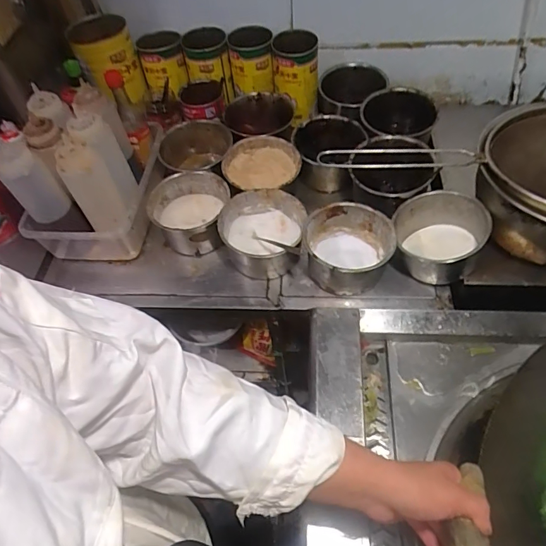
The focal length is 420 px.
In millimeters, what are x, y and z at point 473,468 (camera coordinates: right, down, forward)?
(203, 199, 430)

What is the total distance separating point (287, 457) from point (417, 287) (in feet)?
1.50

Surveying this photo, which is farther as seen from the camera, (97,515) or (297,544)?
(297,544)

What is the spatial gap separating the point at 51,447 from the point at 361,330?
0.55m

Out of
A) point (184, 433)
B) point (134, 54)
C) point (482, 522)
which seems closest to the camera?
point (184, 433)

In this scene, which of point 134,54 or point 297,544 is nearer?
point 134,54

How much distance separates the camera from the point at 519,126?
2.312ft

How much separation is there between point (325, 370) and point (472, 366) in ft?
0.79

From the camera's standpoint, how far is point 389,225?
729 millimetres

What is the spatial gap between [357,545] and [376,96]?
807mm

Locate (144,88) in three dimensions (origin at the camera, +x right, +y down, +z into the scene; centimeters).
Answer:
(-29.0, -41.5, 95.3)

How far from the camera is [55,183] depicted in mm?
712

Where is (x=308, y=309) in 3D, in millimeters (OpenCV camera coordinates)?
(62, 63, 739)

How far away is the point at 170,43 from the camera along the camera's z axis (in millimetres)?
924

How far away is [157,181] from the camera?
0.82 metres

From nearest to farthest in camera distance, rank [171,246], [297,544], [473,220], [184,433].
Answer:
[184,433]
[473,220]
[171,246]
[297,544]

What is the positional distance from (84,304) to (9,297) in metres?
0.09

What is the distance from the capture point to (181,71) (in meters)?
0.94

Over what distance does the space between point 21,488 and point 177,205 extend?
0.70 metres

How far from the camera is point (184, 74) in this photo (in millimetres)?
953

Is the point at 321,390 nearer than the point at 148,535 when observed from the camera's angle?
No

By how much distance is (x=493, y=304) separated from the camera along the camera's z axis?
0.70m

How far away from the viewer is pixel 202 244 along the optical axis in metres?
0.80
